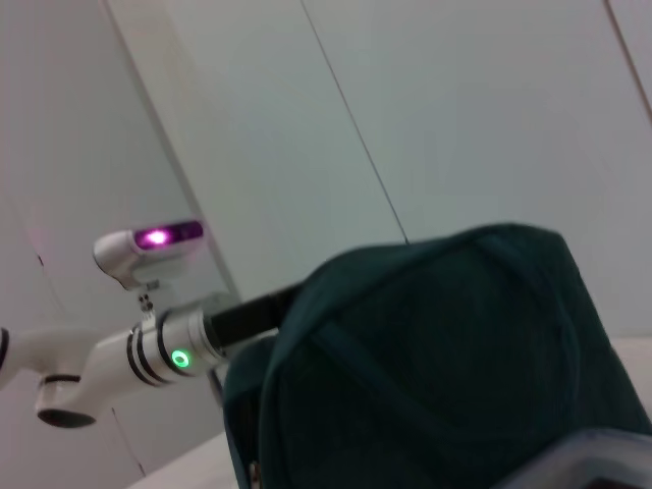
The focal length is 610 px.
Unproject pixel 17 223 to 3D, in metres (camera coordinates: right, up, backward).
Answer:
(-0.636, 0.048, -1.255)

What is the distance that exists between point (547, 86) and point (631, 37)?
8.0 centimetres

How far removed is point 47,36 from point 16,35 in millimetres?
59

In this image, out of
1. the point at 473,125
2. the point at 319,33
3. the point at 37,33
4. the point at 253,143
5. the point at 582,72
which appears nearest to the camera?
the point at 582,72

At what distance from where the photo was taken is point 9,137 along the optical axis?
1.27 metres

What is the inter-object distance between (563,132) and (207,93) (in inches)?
28.15

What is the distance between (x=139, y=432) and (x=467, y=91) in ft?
3.45

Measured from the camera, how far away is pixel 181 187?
1.39 meters

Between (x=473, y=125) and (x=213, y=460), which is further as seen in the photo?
(x=213, y=460)

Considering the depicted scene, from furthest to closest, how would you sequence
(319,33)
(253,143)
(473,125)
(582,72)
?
(253,143) > (319,33) > (473,125) > (582,72)

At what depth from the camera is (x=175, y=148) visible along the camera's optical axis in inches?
52.77

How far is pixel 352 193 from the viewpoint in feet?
2.71

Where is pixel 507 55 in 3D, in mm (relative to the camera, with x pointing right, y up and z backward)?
(148, 162, -526)

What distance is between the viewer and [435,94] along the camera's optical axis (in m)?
0.62

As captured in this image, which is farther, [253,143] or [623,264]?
[253,143]

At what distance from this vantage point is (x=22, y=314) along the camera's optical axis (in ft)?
4.07

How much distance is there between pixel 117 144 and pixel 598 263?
108.9 centimetres

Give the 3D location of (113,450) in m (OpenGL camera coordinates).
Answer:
(-0.454, -0.421, -1.286)

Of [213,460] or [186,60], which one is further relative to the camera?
[186,60]

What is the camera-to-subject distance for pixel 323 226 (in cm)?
93.3

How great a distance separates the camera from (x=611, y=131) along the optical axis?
478 mm

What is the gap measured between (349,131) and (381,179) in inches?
2.86

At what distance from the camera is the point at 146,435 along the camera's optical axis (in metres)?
1.31
